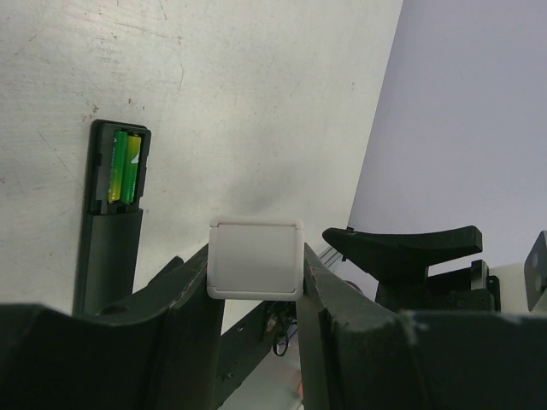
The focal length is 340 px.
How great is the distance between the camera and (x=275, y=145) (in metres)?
0.382

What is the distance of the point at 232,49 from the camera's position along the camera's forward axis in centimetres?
27.3

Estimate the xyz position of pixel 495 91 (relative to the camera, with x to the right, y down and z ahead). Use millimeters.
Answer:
(419, -220, 623)

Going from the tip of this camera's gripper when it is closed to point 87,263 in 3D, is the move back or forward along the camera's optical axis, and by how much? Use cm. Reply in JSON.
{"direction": "forward", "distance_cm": 5.5}

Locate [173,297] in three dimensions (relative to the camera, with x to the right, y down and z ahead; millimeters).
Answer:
(-24, 22, 83)

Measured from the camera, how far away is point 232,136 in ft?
1.010

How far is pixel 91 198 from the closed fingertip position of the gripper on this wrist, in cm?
11.5

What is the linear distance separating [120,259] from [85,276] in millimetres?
24

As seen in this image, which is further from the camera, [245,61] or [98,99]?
[245,61]

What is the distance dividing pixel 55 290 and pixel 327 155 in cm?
42.3

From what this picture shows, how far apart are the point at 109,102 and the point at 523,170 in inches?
28.23

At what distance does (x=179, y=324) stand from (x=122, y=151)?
0.154 metres

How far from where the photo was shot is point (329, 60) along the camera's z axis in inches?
17.14

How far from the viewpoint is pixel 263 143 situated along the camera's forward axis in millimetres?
358

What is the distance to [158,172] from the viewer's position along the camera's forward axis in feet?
0.802

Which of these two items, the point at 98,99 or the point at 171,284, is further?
the point at 98,99

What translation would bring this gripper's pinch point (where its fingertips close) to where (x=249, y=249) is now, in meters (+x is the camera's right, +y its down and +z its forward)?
(-0.002, -0.004, -0.044)

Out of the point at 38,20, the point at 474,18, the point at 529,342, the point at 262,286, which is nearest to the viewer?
the point at 529,342

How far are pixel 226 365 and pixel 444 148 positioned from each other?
0.585 metres

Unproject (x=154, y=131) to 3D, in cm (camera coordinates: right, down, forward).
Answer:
(-8.1, -5.3, 23.0)

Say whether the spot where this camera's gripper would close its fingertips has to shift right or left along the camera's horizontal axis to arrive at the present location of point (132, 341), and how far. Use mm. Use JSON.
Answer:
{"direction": "left", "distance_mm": 17}

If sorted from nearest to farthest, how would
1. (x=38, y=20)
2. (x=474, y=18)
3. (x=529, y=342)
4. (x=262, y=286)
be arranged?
(x=529, y=342) < (x=262, y=286) < (x=38, y=20) < (x=474, y=18)

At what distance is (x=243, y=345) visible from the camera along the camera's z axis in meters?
0.479

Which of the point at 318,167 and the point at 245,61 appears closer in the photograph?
the point at 245,61

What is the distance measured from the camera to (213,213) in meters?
0.320

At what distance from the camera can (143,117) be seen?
0.720ft

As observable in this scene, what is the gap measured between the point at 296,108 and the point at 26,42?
11.25 inches
